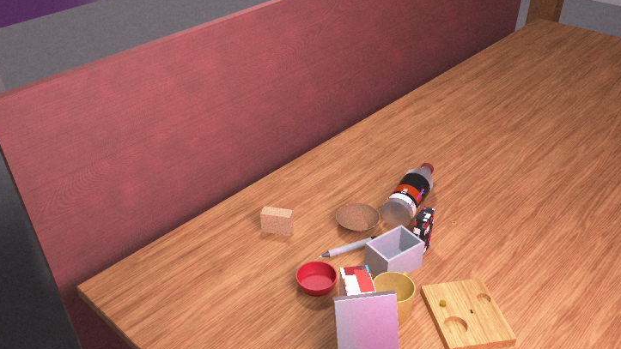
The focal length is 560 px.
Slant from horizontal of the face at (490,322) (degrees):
0°
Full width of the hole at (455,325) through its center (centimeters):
4 centimeters
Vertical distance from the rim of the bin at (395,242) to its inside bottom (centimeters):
6 centimeters
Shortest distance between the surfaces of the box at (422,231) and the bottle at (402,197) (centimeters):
4 centimeters
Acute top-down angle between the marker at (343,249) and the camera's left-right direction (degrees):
24°
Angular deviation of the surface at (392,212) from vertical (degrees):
0°
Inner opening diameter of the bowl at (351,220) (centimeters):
9 centimeters
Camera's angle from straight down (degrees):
55°
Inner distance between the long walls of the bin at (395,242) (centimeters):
6 centimeters
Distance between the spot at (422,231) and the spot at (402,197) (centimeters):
12 centimeters
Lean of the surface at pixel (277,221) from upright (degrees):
0°
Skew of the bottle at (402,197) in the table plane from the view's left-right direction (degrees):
61°
